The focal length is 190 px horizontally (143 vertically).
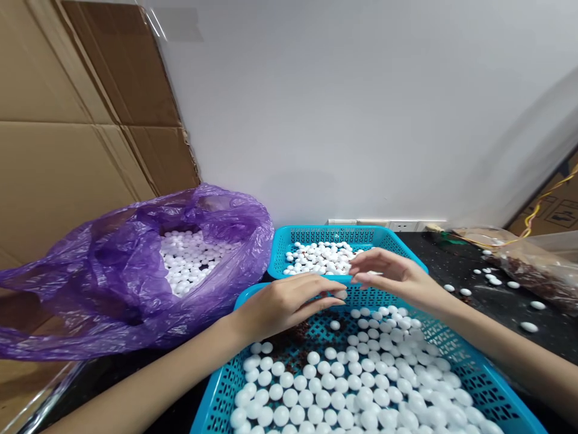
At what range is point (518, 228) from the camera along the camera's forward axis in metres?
0.51

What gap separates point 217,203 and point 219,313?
32.0 centimetres

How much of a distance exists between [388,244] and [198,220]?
1.386 ft

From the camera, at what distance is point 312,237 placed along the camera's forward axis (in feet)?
1.61

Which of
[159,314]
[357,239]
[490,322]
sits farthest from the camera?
[357,239]

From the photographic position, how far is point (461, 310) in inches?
7.58

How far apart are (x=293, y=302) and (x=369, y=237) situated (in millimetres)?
360

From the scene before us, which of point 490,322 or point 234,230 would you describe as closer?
point 490,322

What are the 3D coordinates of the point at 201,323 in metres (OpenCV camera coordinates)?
(-0.113, 0.186, 0.264)

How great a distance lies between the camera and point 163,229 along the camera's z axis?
47.7 cm

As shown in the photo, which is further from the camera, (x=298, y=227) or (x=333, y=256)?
(x=298, y=227)

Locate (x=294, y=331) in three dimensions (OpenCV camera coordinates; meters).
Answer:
(0.010, 0.222, 0.283)

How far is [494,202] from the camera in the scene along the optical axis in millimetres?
487

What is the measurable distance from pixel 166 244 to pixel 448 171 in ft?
2.36

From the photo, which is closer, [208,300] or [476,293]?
[208,300]

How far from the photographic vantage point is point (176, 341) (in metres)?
0.25

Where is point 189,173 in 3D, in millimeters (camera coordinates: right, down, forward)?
(-224, -131, 454)

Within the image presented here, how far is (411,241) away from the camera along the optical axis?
0.52 meters

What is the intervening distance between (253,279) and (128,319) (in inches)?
7.91

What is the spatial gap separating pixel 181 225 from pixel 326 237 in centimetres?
35.4

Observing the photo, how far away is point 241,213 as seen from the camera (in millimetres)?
386

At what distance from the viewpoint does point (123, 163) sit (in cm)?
42.7

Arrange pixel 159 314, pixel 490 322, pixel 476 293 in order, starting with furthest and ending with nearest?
pixel 476 293 > pixel 159 314 > pixel 490 322
